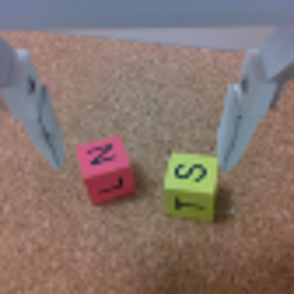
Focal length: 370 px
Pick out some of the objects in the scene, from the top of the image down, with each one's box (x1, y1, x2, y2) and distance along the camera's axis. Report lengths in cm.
1. red letter cube: [77, 136, 136, 203]; 26.2 cm
2. yellow-green letter cube: [164, 154, 217, 220]; 25.1 cm

